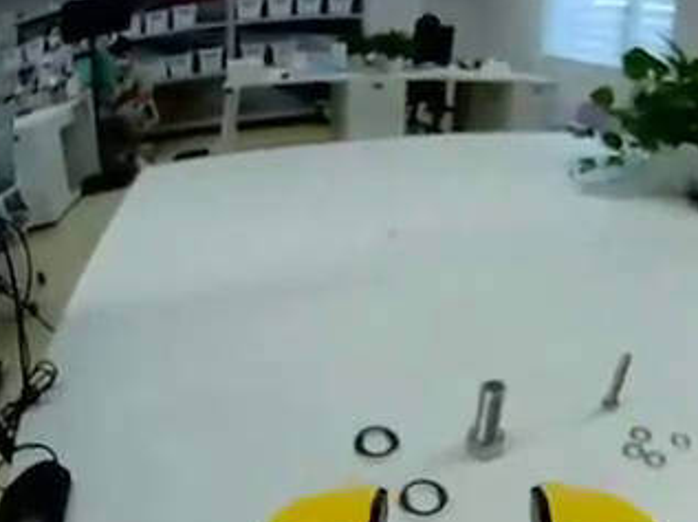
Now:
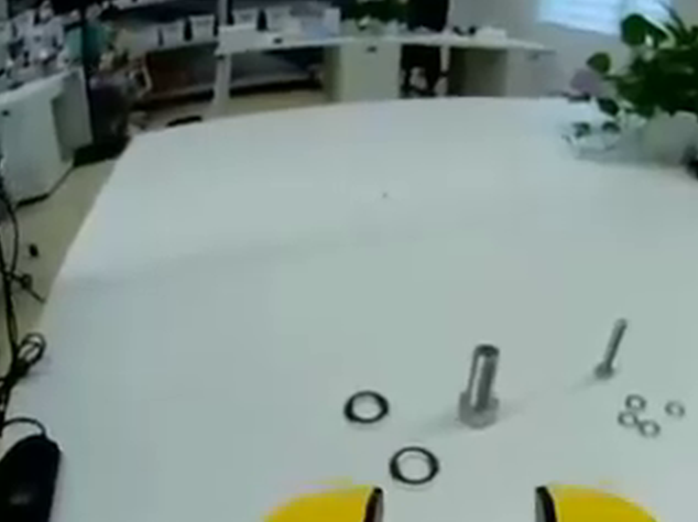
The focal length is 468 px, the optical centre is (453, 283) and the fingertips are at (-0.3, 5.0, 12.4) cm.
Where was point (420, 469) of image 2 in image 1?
[429, 501]
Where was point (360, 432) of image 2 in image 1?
[369, 466]
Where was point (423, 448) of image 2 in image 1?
[432, 480]
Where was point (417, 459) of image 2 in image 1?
[426, 491]
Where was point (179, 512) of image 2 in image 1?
out of view
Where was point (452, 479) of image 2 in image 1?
[460, 510]
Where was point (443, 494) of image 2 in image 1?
out of view
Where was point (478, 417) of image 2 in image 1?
[486, 450]
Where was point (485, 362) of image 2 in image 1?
[492, 397]
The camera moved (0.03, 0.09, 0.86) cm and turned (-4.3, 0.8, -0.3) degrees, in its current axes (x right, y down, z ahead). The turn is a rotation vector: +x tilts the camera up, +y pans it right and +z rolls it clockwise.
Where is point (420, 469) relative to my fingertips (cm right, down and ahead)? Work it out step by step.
Match in image 1: (429, 501)
Lens distortion: too large to triangulate
Estimated depth: about 31.7 cm
Right of the camera: about -2.3 cm
Down from the camera: about 13.3 cm
From the fingertips = (right, down, depth) - fingertips = (-2.3, 13.3, 31.7) - (-0.3, 5.0, 12.4) = (-2.0, 8.3, 19.3) cm
If I closed now, would that point be between the fingertips? no
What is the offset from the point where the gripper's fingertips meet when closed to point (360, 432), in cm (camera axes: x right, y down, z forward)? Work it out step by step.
Match in image 1: (369, 466)
Lens distortion: small
With the camera's turn undone = (369, 466) rotated by (4.3, -0.8, 0.3) degrees = (364, 427)
Disparity in y = 427 - 432 = -5 px, too small to triangulate
Estimated depth: about 33.9 cm
Right of the camera: about -7.1 cm
Down from the camera: about 11.3 cm
From the fingertips = (right, down, depth) - fingertips = (-7.1, 11.3, 33.9) - (-0.3, 5.0, 12.4) = (-6.8, 6.3, 21.5) cm
If I closed now, would that point be between the fingertips? no
